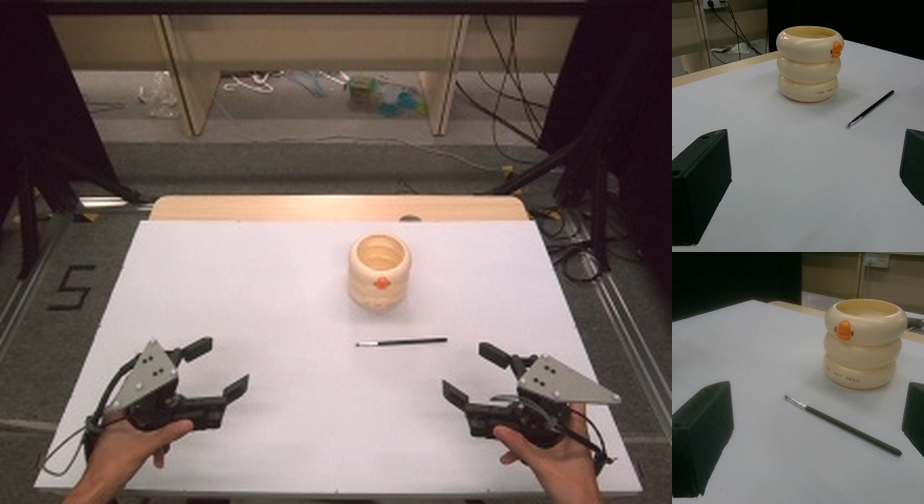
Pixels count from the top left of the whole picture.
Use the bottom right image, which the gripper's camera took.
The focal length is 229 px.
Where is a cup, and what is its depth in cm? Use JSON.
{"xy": [864, 342], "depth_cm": 26.8}
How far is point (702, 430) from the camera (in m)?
0.07
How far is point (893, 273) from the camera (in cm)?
157.5
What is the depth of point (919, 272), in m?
1.47
